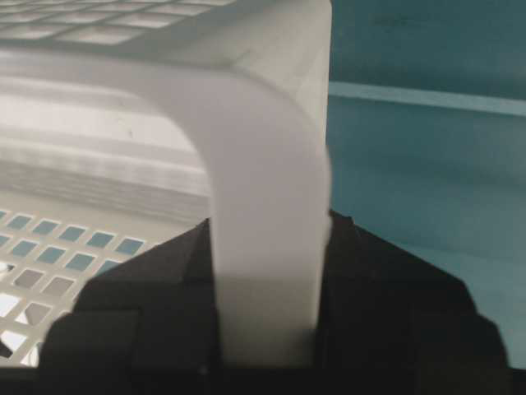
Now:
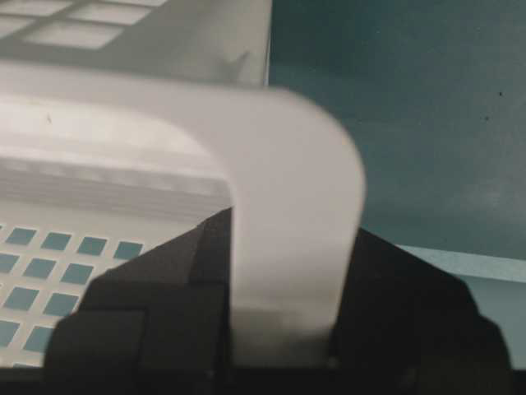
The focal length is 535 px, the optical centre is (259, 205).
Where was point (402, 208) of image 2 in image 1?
[433, 72]
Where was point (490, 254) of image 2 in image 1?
[480, 98]
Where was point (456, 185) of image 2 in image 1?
[459, 57]
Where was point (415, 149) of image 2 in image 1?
[437, 38]
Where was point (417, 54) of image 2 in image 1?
out of view
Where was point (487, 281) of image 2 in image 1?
[481, 116]
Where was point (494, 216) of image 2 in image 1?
[480, 75]
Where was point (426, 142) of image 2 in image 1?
[442, 35]
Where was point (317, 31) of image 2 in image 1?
out of view
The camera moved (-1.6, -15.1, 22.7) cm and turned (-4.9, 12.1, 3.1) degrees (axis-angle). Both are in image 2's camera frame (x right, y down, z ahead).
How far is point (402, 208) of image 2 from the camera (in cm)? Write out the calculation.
Match in image 1: (433, 72)
Lens distortion: small
Corrected for the turn = (433, 72) rotated by (4.9, -12.1, -3.1) degrees = (309, 23)
Disparity in y = 23 - 208 = -185 px
Pixels from centre = 23 - 205 = -182 px
Depth = (focal length * move down - pixels from centre * move ahead) / disparity = (535 * (-15.1) - (-182) * 22.7) / (-185) = (-8078.5 - (-4131.4)) / (-185) = -3947.1 / (-185) = 21.3 cm
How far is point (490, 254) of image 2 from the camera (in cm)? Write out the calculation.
Match in image 1: (480, 98)
Lens distortion: small
Corrected for the turn = (480, 98) rotated by (4.9, -12.1, -3.1) degrees = (353, 49)
Disparity in y = 49 - 254 = -205 px
Pixels from centre = 49 - 205 = -156 px
Depth = (focal length * move down - pixels from centre * move ahead) / disparity = (535 * (-15.1) - (-156) * 22.7) / (-205) = (-8078.5 - (-3541.2)) / (-205) = -4537.3 / (-205) = 22.1 cm
